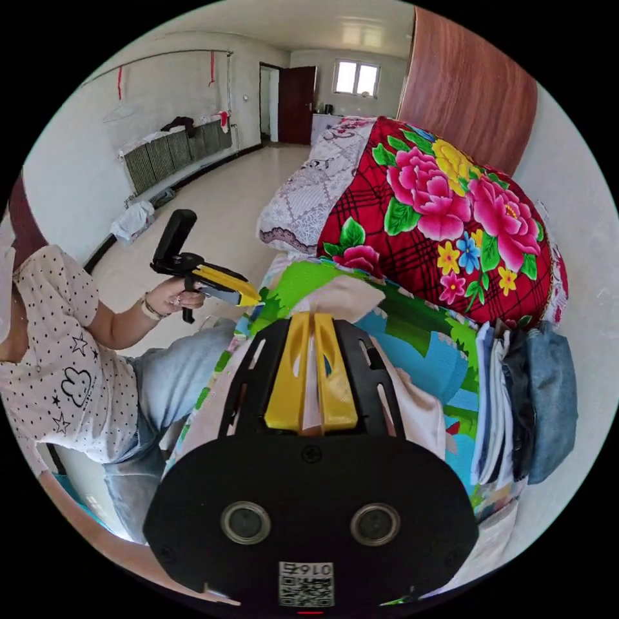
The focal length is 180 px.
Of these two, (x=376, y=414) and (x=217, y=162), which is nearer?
(x=376, y=414)

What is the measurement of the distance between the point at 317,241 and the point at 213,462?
0.48m

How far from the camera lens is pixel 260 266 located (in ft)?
5.04

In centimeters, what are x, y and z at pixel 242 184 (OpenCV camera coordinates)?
(-116.4, -220.4, 244.8)

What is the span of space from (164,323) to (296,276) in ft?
4.56

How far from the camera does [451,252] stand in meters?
0.40

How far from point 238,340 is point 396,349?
0.39 m

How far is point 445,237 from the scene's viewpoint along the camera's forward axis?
0.40m

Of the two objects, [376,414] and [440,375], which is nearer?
[376,414]

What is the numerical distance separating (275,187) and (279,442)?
10.144 feet

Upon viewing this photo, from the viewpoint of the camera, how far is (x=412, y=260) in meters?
0.42

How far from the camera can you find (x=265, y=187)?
2.37 m

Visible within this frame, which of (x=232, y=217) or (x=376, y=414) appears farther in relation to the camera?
(x=232, y=217)

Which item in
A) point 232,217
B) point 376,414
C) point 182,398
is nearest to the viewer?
point 376,414

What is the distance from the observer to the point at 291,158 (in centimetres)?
313.6

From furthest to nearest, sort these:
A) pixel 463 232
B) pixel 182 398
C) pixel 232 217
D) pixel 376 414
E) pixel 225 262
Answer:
pixel 232 217, pixel 225 262, pixel 182 398, pixel 463 232, pixel 376 414

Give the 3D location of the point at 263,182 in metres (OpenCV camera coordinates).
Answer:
(-0.792, -2.182, 2.460)

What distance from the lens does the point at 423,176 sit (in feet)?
1.30

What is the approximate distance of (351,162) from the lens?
0.43 m

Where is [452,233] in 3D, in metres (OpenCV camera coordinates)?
(0.399, -0.233, 0.393)

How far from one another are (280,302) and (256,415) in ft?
1.33

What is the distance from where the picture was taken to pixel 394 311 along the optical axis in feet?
1.52

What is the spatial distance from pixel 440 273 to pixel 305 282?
1.223 feet
